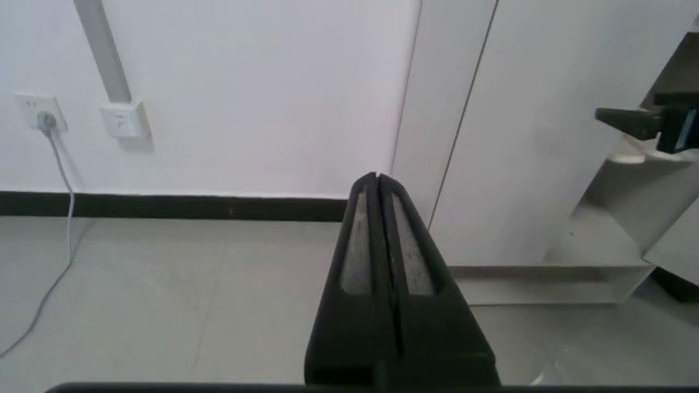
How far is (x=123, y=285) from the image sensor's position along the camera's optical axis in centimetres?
75.0

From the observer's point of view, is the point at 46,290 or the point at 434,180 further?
the point at 46,290

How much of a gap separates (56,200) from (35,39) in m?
0.366

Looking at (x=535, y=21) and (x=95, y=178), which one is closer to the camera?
(x=535, y=21)

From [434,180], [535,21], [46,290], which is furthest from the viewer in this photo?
[46,290]

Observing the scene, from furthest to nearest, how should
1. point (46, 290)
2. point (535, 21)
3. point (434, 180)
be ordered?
point (46, 290), point (434, 180), point (535, 21)

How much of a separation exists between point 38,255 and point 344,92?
29.91 inches

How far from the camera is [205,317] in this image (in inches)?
28.28

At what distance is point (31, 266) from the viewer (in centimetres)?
75.8

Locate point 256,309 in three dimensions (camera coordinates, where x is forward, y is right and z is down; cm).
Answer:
(74.1, -19.1, 22.4)

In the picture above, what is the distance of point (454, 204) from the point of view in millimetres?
588

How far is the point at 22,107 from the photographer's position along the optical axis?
697 millimetres

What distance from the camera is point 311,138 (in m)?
0.796

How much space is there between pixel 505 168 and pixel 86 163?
0.855 m

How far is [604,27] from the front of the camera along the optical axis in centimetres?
42.9

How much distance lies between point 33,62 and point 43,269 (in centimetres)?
42.2

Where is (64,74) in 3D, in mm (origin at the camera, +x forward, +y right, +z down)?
(670, -538, -242)

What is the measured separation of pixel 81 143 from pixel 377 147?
642 millimetres

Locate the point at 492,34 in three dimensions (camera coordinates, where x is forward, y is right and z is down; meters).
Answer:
(0.416, 0.170, -0.197)

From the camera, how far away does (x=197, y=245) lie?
0.836 meters

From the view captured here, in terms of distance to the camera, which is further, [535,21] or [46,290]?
[46,290]

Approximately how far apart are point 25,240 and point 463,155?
3.131 ft

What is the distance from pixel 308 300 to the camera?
0.767 meters
